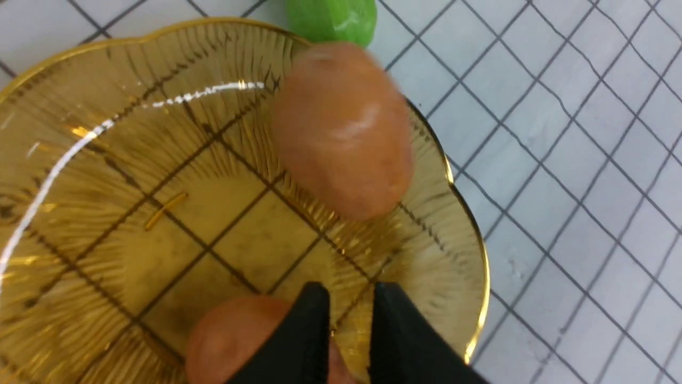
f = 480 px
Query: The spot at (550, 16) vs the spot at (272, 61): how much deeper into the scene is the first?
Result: 100 millimetres.
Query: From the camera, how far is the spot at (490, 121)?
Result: 330 millimetres.
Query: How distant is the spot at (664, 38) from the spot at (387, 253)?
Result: 321 millimetres.
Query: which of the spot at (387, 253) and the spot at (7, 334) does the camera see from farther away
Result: The spot at (387, 253).
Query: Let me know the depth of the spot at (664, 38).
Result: 407 millimetres.
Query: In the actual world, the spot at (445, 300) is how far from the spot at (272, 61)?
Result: 165 millimetres.
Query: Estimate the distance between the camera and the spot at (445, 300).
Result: 269 millimetres.
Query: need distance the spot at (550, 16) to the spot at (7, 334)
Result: 395 millimetres.
